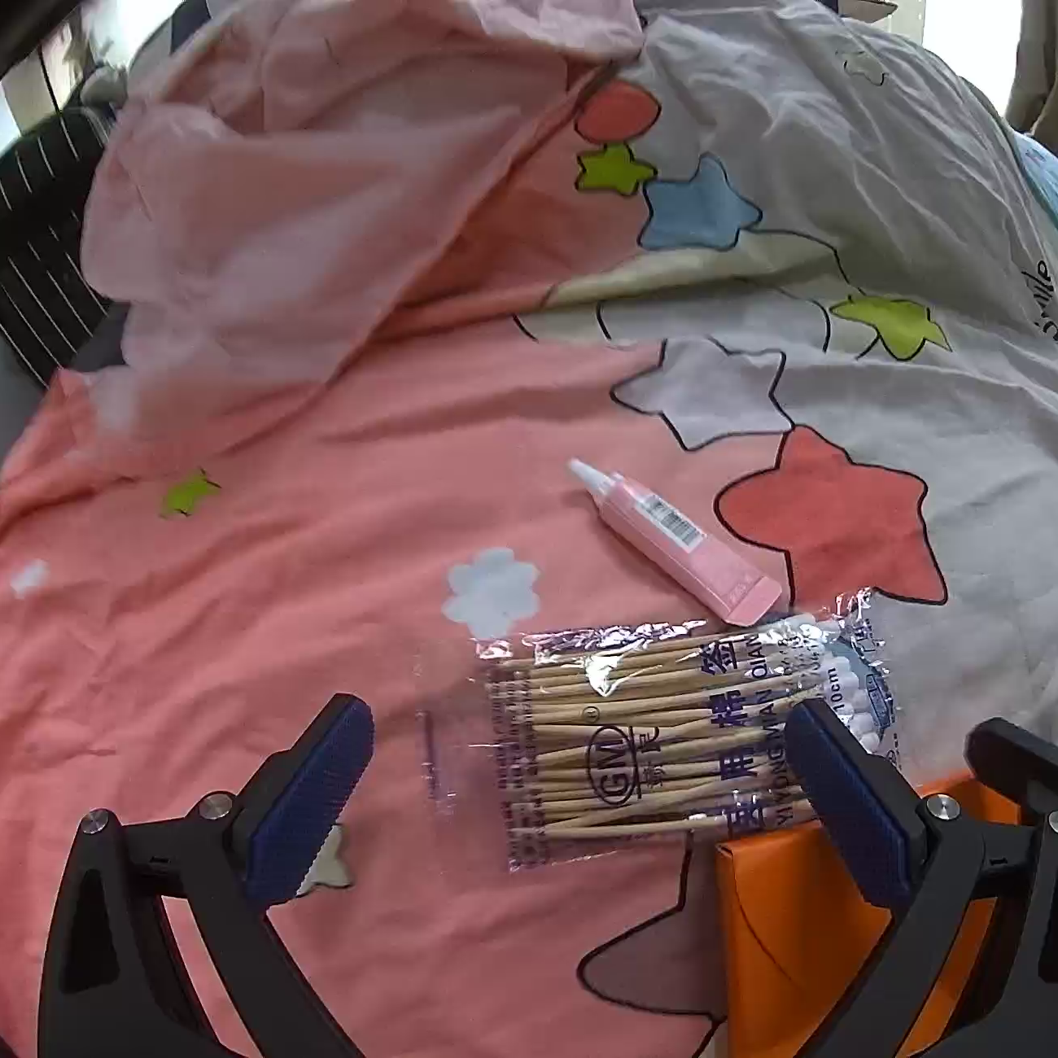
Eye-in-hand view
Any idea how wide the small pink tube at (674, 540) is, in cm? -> 1.7 centimetres
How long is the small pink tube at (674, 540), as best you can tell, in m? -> 0.074 metres
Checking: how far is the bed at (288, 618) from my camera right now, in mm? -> 141 millimetres
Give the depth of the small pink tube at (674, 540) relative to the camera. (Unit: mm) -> 141 millimetres
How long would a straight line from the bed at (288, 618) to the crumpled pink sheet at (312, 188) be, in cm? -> 17.6 centimetres
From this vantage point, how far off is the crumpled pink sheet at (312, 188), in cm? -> 14.6 centimetres
